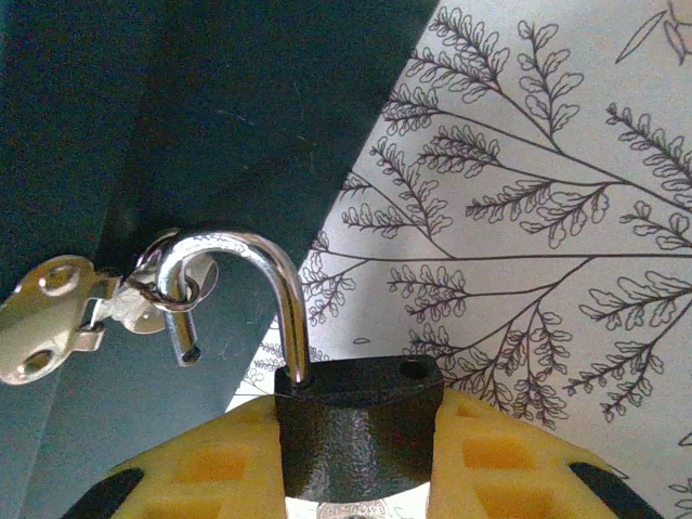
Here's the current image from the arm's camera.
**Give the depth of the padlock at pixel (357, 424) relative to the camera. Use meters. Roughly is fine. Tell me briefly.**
In camera coordinates, the padlock at pixel (357, 424) has a depth of 0.08 meters.

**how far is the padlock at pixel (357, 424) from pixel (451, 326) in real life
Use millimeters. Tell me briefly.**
Measured in 3D, the distance from pixel (451, 326) to the padlock at pixel (357, 424) is 32 millimeters.

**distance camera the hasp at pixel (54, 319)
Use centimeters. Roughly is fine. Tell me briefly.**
The estimated depth of the hasp at pixel (54, 319) from the camera is 7 centimeters.

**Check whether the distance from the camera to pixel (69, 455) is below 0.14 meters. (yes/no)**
yes

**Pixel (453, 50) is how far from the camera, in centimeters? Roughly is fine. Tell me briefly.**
In this image, the depth of pixel (453, 50) is roughly 9 centimeters.

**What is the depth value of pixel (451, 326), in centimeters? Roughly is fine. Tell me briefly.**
Measured from the camera, pixel (451, 326) is 10 centimeters away.

